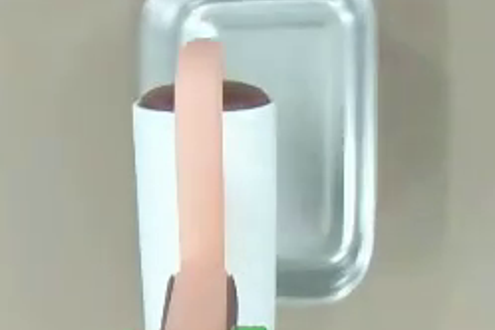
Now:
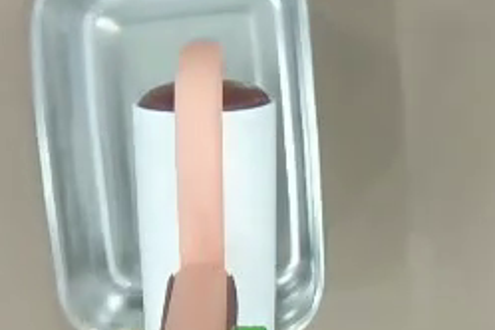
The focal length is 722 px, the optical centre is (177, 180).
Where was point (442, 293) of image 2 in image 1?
[474, 287]
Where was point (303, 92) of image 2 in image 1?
[365, 101]
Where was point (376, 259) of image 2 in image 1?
[419, 252]
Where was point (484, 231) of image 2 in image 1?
out of view
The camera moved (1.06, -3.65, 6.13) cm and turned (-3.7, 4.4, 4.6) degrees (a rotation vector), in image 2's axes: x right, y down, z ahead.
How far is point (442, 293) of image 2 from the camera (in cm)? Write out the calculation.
Match in image 1: (474, 287)
Lens distortion: too large to triangulate
Depth ≈ 37.0 cm
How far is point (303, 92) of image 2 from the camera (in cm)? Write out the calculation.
Match in image 1: (365, 101)
Lens distortion: too large to triangulate
Depth ≈ 31.1 cm
